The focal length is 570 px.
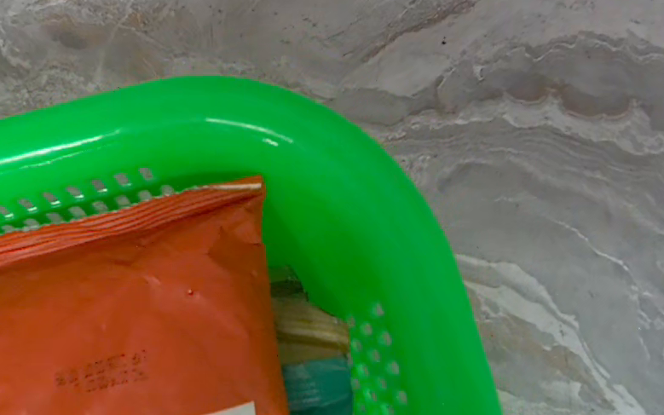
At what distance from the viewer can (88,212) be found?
6.34 inches

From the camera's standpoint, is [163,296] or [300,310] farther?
[300,310]

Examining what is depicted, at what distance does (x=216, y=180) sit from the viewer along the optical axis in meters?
0.163

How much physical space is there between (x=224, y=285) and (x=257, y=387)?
0.028 m

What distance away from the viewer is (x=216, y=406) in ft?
0.490

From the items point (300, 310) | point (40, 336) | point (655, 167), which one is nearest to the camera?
point (40, 336)

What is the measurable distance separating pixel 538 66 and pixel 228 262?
16.8cm

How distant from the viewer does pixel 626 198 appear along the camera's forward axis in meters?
0.250

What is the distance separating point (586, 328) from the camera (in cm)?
23.7

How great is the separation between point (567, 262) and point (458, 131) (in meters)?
0.065

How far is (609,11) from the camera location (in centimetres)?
27.0

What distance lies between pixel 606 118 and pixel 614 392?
10.2 cm

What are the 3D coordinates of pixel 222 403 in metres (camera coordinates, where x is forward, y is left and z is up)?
(0.150, 0.031, -0.050)

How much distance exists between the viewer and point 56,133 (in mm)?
147

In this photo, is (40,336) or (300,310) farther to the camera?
(300,310)

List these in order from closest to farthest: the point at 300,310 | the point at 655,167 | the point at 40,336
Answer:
the point at 40,336 < the point at 300,310 < the point at 655,167

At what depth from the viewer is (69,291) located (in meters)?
0.148

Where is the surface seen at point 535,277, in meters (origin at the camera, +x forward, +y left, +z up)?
(0.241, -0.077, -0.027)

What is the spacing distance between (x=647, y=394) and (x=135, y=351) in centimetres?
19.2

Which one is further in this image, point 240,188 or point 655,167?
point 655,167

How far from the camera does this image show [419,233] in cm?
15.0

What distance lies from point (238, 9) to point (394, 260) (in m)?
0.157

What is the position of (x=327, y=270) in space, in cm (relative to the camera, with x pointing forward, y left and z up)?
(17.9, 0.3, -1.9)
